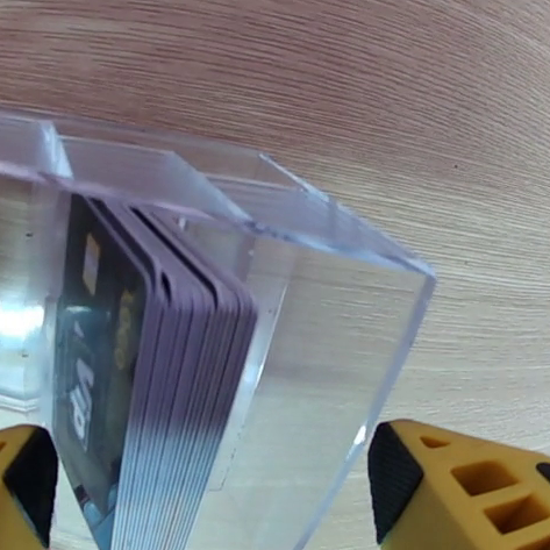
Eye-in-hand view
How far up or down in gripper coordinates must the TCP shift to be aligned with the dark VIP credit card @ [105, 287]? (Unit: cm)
Shift 3.1 centimetres up.
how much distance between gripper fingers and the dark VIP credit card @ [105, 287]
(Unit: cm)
That's about 4.0 centimetres.
